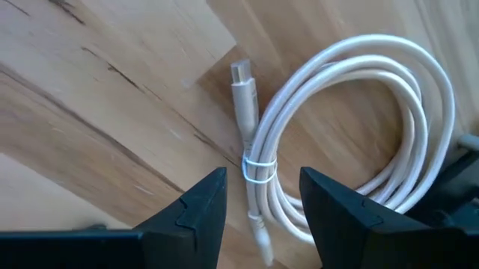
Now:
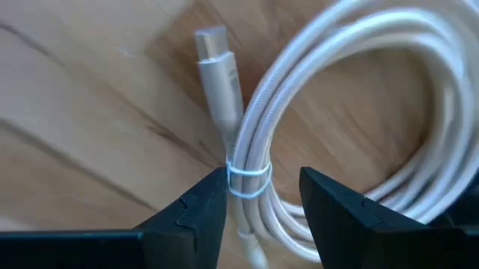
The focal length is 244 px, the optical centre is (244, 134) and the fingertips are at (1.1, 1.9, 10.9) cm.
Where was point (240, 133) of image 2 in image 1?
[256, 135]
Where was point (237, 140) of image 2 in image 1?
[254, 140]
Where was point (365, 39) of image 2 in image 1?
[349, 74]
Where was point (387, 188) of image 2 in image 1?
[372, 185]
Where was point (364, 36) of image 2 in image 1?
[347, 73]
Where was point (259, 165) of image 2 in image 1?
[269, 159]
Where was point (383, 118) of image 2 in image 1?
[368, 130]
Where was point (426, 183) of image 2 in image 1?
[400, 182]
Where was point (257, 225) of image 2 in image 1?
[265, 208]
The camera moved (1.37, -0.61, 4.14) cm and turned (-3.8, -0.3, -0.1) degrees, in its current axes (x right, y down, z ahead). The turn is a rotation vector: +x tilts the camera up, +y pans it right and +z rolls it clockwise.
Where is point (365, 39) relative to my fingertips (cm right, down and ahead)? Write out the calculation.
Match in image 1: (349, 74)
Lens distortion: small
With the camera's turn undone = (349, 74) rotated by (3.8, 0.3, 0.1) degrees = (353, 57)
Shift in y = 57 − 39 = 18 px
Pixels from centre = 57 − 134 = -77 px
Depth = (focal length × move down − pixels from centre × move ahead) / shift = (244 × (-0.61) − (-77) × 4.14) / 18 = (-148.84 − (-318.78)) / 18 = 169.94 / 18 = 9.4 cm
Right of the camera = (x − centre x) × depth / focal length = (365 − 244) × 9.4 / 244 = 4.7 cm
Down from the camera = (y − centre y) × depth / focal length = (39 − 134) × 9.4 / 244 = -3.7 cm
From the fingertips = (right, down, depth) − fingertips = (4.7, -3.7, 9.4) − (1.1, 1.9, 10.9) = (3.6, -5.6, -1.5) cm
Between the fingers? no
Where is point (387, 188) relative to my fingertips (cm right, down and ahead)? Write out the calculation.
Match in image 1: (372, 185)
Lens distortion: small
With the camera's turn undone = (372, 185) rotated by (3.8, 0.3, 0.1) degrees = (372, 169)
Shift in y = 169 − 188 = -19 px
Pixels from centre = 169 − 134 = 35 px
Depth = (focal length × move down − pixels from centre × move ahead) / shift = (244 × (-0.61) − 35 × 4.14) / (-19) = (-148.84 − 144.9) / (-19) = -293.74 / (-19) = 15.5 cm
Right of the camera = (x − centre x) × depth / focal length = (387 − 244) × 15.5 / 244 = 9.1 cm
Down from the camera = (y − centre y) × depth / focal length = (188 − 134) × 15.5 / 244 = 3.4 cm
From the fingertips = (right, down, depth) − fingertips = (9.1, 3.4, 15.5) − (1.1, 1.9, 10.9) = (8.0, 1.5, 4.6) cm
Between the fingers? no
